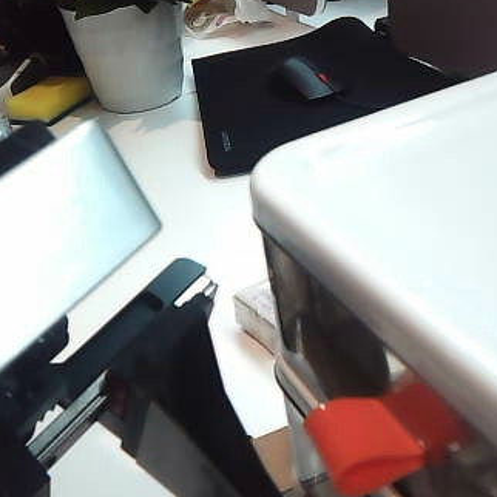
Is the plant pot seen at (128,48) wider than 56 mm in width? Yes.
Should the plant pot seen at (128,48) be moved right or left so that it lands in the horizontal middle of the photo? right
